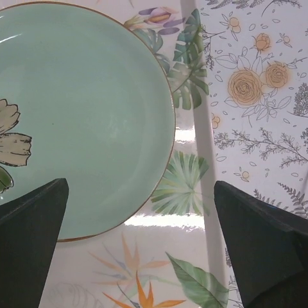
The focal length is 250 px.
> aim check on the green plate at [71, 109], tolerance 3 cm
nope
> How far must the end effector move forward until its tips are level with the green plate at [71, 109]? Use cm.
about 9 cm
